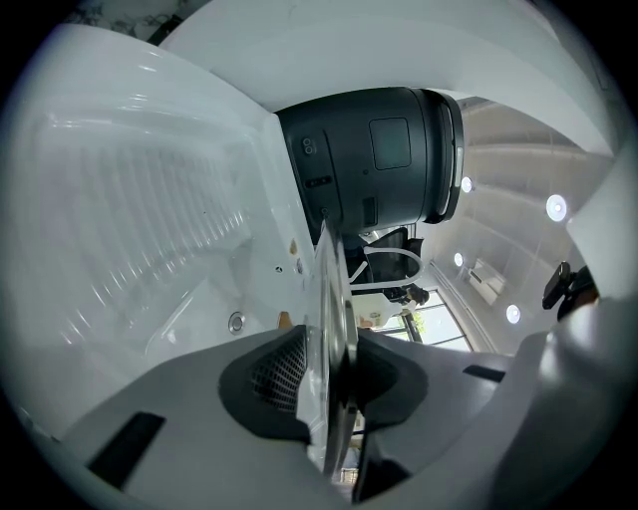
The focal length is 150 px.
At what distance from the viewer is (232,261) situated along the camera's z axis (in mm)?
312

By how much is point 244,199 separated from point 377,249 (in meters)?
0.465

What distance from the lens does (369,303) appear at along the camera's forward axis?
41.9 cm

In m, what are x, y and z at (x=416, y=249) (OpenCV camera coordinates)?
(0.727, -0.016, 1.035)

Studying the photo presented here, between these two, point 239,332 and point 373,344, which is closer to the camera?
point 373,344

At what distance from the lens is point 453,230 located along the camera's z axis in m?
4.640

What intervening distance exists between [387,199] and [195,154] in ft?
1.762

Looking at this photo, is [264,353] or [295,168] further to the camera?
[295,168]

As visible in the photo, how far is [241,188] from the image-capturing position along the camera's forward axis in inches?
10.21

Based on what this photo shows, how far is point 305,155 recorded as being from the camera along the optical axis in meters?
0.424

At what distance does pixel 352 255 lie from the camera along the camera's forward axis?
0.745m

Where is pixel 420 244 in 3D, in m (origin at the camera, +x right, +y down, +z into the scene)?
(0.744, -0.053, 1.007)

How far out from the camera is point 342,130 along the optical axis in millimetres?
378

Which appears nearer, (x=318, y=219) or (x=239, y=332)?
(x=239, y=332)

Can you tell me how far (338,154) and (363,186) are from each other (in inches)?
5.20

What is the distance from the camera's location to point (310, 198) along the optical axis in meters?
0.507

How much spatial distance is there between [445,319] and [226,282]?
6728 millimetres

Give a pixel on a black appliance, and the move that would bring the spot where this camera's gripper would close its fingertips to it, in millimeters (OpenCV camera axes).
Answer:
(374, 158), offset (160, -345, 305)
